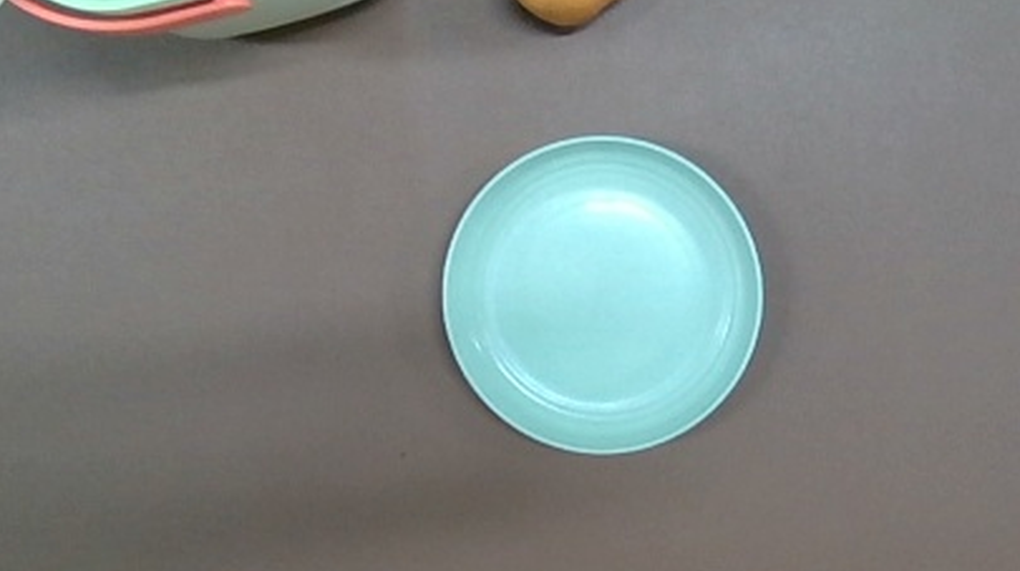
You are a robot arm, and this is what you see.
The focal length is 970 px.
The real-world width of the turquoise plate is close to 0.201 m.
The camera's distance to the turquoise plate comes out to 0.625 m.
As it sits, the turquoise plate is 0.016 m tall.
